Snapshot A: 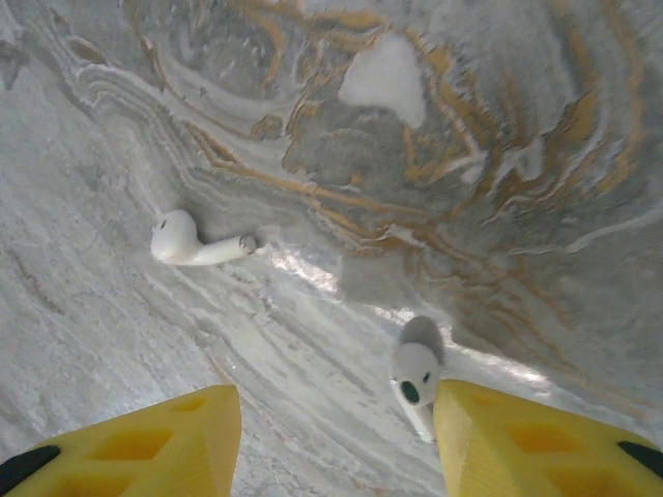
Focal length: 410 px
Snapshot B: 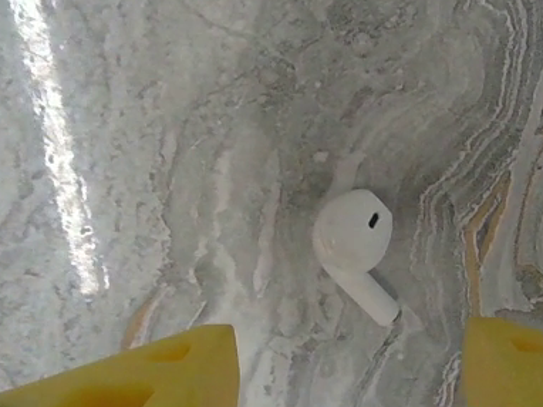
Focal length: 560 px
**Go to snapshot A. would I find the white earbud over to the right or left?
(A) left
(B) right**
(A) left

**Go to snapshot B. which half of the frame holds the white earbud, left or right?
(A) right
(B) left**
(A) right

